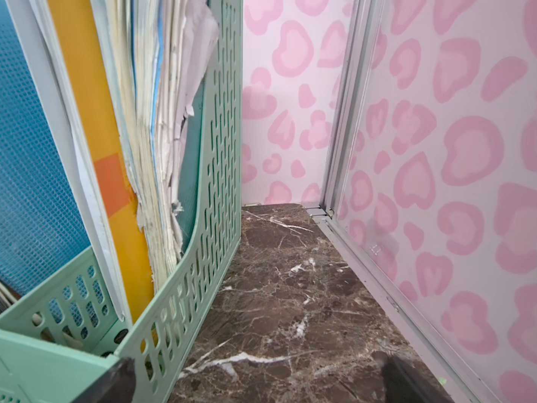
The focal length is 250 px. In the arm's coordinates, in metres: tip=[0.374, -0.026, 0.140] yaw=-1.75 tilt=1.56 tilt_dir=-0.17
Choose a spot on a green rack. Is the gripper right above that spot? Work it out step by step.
Green rack: pixel (23, 361)
Going straight down, the gripper lands: below the image
Offset right in the image ≈ -0.140 m
Offset up in the image ≈ 0.038 m
Image right, in the arm's axes = (cos(yaw), sin(yaw)) = (cos(-1.75), sin(-1.75)) = (-0.178, -0.984)
Image up, in the arm's axes = (-sin(yaw), cos(yaw)) = (0.984, -0.178)
Move = offset right × image right + offset up × image up = -0.140 × (-0.178, -0.984) + 0.038 × (0.984, -0.178) = (0.062, 0.131) m
New position = tip + move = (0.374, -0.026) + (0.062, 0.131) = (0.436, 0.105) m
Distance to move = √(0.062² + 0.131²) = 0.145 m
Lined up (within 0.02 m)? 0.145 ≥ 0.02, so no
